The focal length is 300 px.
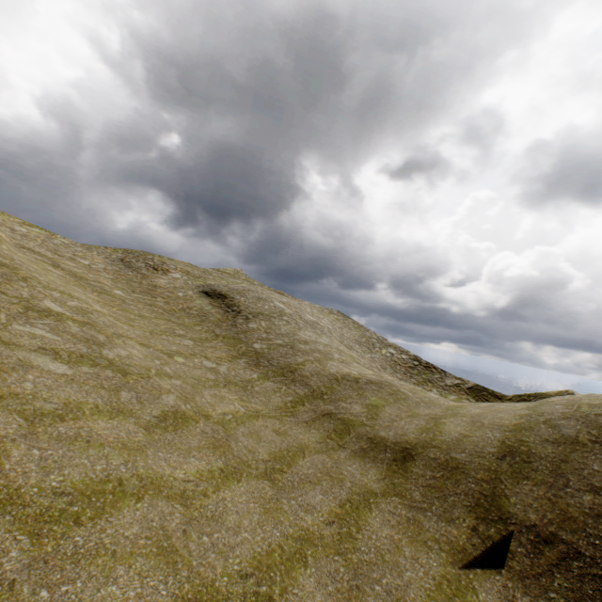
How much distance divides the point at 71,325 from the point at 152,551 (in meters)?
10.4

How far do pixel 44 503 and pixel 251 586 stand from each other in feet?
15.2

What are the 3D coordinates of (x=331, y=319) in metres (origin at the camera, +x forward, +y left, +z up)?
(44.31, -4.50, -2.70)

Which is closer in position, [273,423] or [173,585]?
[173,585]

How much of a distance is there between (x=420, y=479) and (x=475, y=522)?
2.07 meters

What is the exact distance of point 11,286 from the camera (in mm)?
12805

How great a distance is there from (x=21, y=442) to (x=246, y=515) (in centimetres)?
577

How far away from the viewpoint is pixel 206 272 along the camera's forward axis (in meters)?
49.9

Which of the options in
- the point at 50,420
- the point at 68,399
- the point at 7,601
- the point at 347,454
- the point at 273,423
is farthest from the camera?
the point at 273,423

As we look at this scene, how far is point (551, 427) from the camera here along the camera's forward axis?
12.0 meters

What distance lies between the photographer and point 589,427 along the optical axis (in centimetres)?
1148

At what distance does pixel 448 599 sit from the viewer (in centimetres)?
716

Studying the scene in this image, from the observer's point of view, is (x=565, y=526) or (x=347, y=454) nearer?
(x=565, y=526)

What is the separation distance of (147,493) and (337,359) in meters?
17.0

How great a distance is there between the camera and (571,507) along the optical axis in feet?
29.4

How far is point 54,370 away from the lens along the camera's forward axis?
10016mm

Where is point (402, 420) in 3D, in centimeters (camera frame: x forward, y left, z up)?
(1462, -491, -582)

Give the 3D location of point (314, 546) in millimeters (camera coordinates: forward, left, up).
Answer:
(7898, -358, -6455)

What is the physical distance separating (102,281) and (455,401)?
121ft

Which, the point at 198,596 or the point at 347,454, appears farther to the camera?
the point at 347,454

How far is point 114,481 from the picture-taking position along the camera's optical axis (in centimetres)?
743

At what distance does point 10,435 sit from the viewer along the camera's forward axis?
277 inches

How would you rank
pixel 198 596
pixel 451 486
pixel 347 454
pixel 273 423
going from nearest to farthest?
pixel 198 596 → pixel 451 486 → pixel 347 454 → pixel 273 423
